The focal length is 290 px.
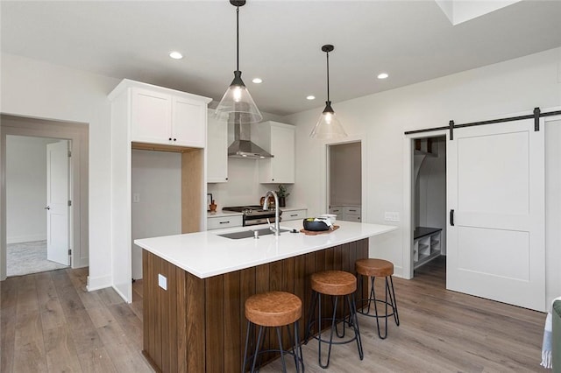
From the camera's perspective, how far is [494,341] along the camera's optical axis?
2455mm

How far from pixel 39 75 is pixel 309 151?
3.90 meters

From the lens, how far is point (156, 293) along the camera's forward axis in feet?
6.77

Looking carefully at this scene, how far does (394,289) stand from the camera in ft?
12.1

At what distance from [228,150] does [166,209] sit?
1360 millimetres

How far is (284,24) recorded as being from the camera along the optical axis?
2480 mm

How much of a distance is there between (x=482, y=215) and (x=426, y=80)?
185 cm

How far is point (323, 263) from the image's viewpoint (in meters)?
2.64

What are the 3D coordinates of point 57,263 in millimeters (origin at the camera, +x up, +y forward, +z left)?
(-1274, 4758, 3663)

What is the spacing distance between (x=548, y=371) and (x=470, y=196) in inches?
76.5

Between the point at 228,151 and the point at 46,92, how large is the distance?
2.37 metres

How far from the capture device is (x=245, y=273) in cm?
204

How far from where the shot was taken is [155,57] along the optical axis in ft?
10.2

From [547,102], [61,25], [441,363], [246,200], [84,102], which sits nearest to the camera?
[441,363]

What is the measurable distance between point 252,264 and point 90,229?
116 inches

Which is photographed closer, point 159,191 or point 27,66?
point 27,66

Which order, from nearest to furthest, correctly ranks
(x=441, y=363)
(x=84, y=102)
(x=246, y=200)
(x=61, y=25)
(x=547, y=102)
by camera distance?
(x=441, y=363) < (x=61, y=25) < (x=547, y=102) < (x=84, y=102) < (x=246, y=200)

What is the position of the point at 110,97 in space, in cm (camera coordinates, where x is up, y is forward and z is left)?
(112, 363, 213)

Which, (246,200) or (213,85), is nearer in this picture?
(213,85)

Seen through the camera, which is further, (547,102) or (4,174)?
(4,174)

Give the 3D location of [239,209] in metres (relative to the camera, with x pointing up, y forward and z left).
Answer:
(-0.38, 4.70, 0.66)

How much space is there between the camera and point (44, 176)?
656cm

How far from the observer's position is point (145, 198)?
400 centimetres
